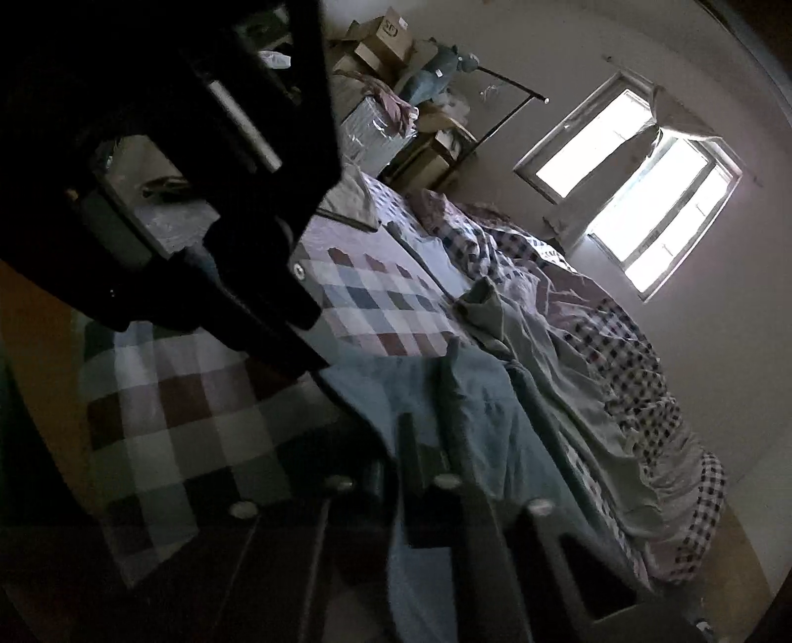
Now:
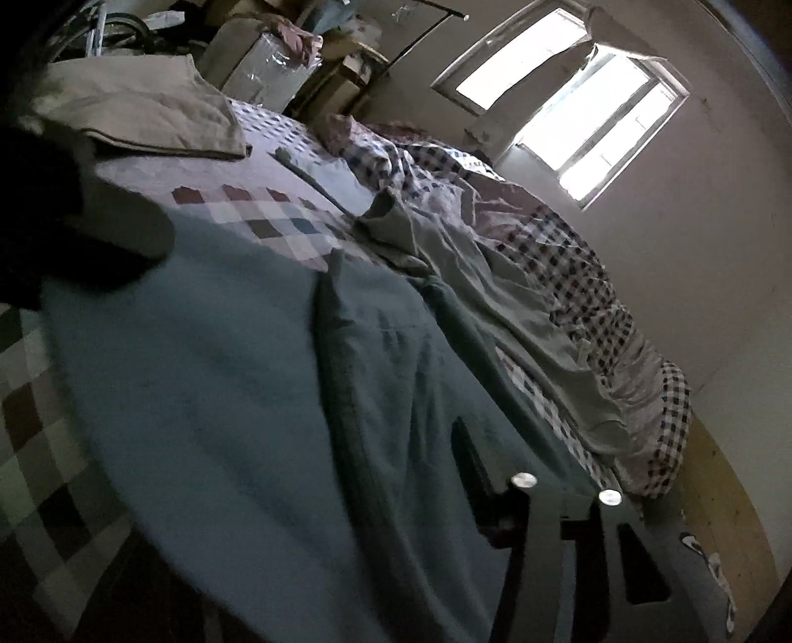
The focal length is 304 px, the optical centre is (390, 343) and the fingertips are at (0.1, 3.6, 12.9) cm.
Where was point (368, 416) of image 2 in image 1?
[477, 460]
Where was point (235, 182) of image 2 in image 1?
[373, 253]
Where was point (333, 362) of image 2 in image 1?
[452, 421]
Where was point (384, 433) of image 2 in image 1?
[488, 472]
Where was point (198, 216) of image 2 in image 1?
[353, 278]
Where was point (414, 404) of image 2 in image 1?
[508, 456]
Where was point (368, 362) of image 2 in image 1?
[476, 424]
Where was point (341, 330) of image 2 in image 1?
[457, 402]
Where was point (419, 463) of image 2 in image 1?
[510, 498]
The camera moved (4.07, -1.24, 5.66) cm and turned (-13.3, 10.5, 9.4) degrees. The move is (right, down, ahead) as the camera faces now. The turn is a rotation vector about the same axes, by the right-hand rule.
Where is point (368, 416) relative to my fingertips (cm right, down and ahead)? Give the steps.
Same point in image 1: (477, 460)
Lens distortion: too large to triangulate
Depth by eye ≈ 13.3 cm
Right of the camera = (x − centre x) × depth ÷ focal length = (368 − 390) × 13.3 ÷ 304 = -1.0 cm
Down from the camera = (y − centre y) × depth ÷ focal length = (416 − 343) × 13.3 ÷ 304 = 3.2 cm
Offset = (right, down, depth) − fingertips = (-1.0, 3.2, 13.3) − (0.1, 3.6, 12.9) = (-1.1, -0.4, 0.4) cm
Between the fingers? yes
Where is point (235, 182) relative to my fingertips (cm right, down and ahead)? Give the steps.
Same point in image 1: (373, 253)
Lens distortion: too large to triangulate
Depth by eye ≈ 20.6 cm
Right of the camera ≈ -13.0 cm
Down from the camera ≈ -13.6 cm
Offset = (right, down, depth) − fingertips = (-13.0, -13.6, 20.6) − (0.1, 3.6, 12.9) = (-13.1, -17.2, 7.7) cm
Between the fingers? no
